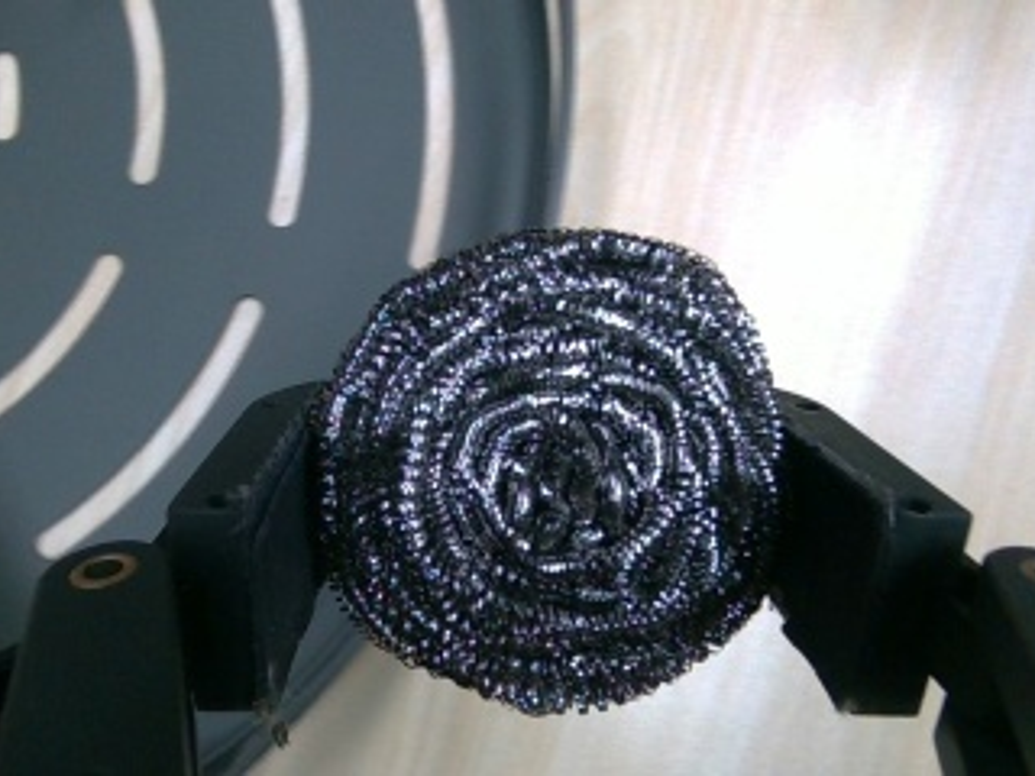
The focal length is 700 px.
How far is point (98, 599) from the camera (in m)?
0.062
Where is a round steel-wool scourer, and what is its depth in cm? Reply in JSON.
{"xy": [548, 415], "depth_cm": 7.6}
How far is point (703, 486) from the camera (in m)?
0.078
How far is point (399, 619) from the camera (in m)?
0.079
